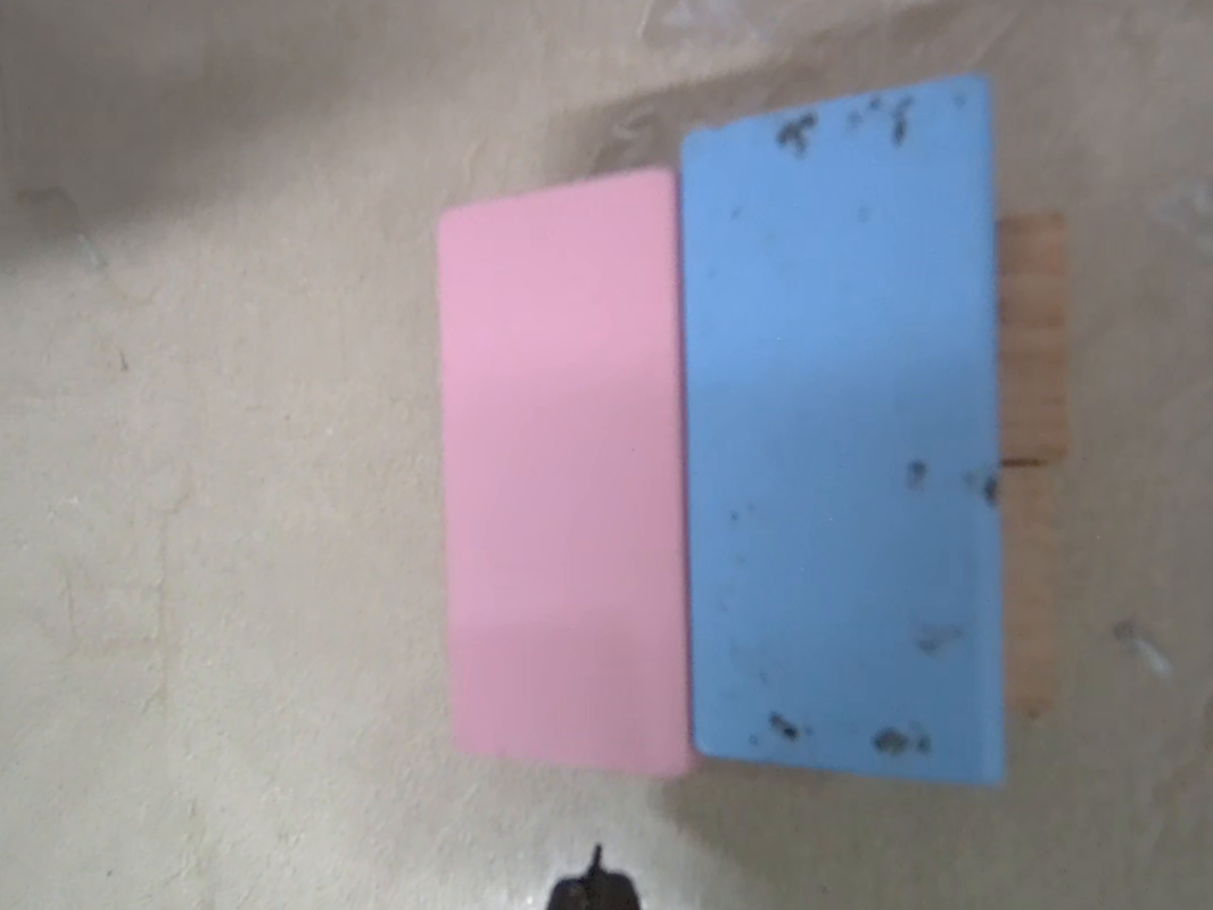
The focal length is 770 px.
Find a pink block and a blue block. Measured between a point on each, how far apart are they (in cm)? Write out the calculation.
Pink block: at (553, 264), depth ~ 8.5 cm
Blue block: at (834, 203), depth ~ 7.4 cm
Difference in the image plane ~ 2.8 cm
Depth difference = 8.5 - 7.4 = 1.1 cm
Total distance = sqrt(difference in the image plane**2 + depth difference**2) = sqrt(2.8**2 + 1.1**2) = 3.0 cm
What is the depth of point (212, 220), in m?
0.143
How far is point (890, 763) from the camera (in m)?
0.073
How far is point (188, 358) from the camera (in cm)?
14.6
